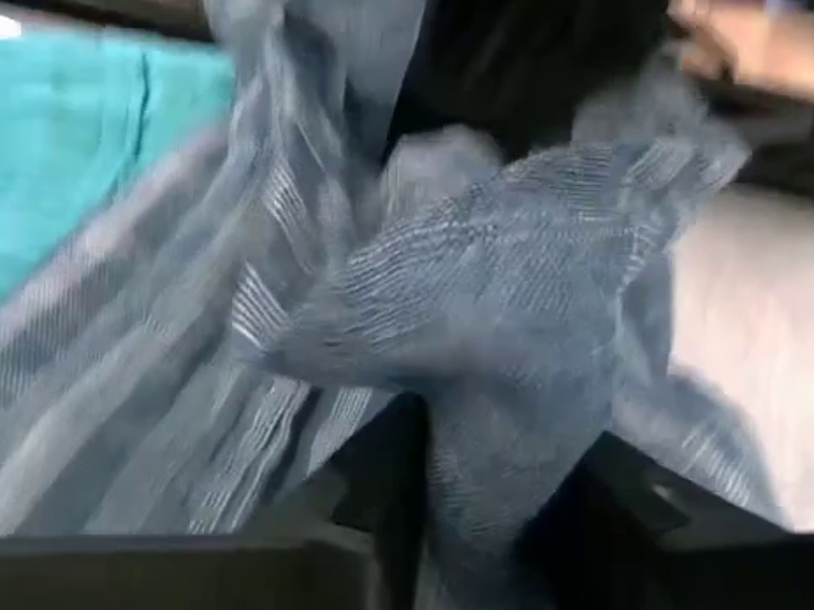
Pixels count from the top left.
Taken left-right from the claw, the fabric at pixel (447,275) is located 0.6 centimeters to the left.
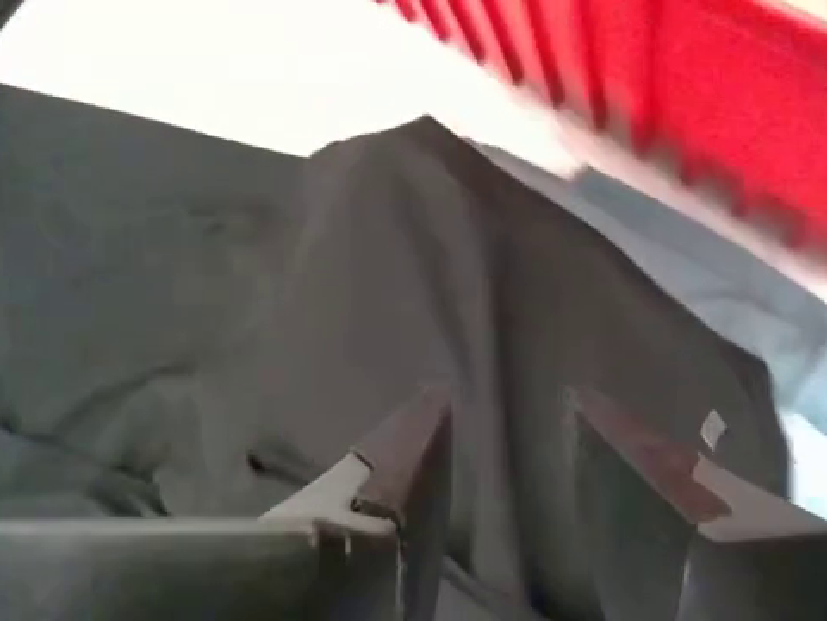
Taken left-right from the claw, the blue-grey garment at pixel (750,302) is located 15.0 centimeters to the right.
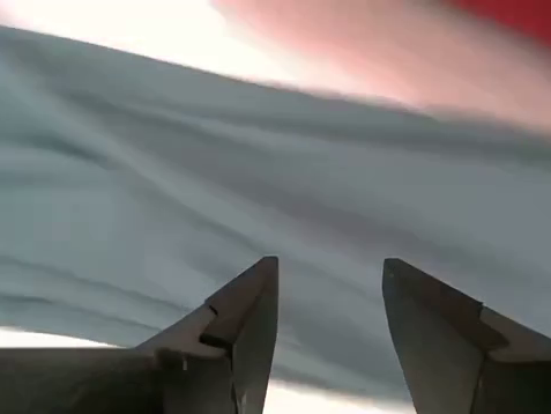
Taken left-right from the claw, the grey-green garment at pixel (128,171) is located 14.8 centimeters to the left.
